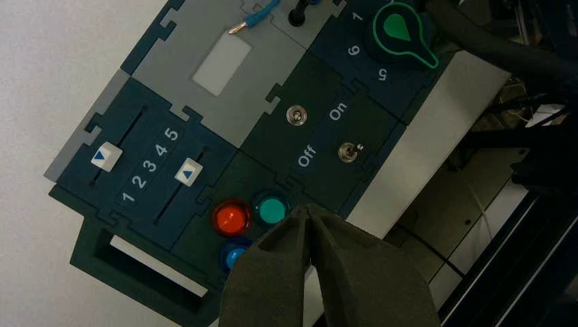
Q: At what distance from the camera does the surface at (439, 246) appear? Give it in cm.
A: 46.7 cm
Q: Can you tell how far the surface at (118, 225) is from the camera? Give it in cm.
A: 23.1 cm
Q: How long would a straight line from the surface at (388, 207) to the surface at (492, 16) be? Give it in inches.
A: 9.3 in
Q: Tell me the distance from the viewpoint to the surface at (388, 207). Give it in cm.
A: 35.2 cm
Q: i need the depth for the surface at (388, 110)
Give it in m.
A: 0.257 m
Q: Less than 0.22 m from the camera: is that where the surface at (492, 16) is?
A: yes
